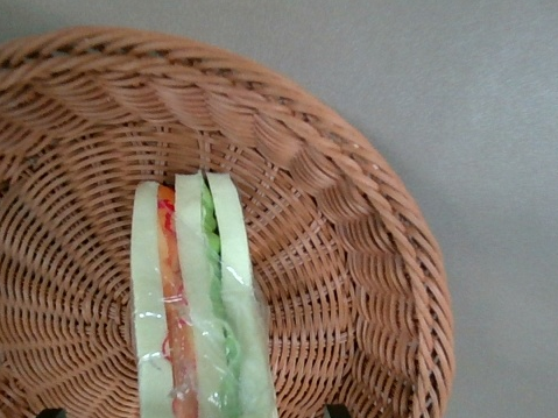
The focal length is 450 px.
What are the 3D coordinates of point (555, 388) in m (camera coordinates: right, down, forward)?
(0.162, 0.106, 0.265)

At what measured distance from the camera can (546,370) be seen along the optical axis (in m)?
0.26

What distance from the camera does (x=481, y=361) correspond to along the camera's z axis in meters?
0.26

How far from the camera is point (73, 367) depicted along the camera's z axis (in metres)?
0.26

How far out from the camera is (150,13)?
220 mm

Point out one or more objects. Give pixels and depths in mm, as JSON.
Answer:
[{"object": "round reddish-brown wicker basket", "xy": [0, 247], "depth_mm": 241}, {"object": "sandwich", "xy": [199, 330], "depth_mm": 164}]

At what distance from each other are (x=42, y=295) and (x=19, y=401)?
80 millimetres

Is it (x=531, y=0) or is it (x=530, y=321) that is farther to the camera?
(x=530, y=321)

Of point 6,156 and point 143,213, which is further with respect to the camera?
point 6,156

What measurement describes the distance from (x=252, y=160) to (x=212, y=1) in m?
0.08

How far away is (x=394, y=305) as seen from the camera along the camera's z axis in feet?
0.69

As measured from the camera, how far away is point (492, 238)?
0.796 feet

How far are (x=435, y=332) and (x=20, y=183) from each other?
219 millimetres

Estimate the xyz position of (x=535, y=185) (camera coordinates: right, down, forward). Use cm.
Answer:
(13.0, -1.1, 23.5)

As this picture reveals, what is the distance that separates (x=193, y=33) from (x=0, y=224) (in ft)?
0.48

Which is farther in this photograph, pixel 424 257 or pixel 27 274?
pixel 27 274

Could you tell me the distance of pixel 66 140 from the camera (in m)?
0.23

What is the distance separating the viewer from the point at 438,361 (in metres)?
0.20
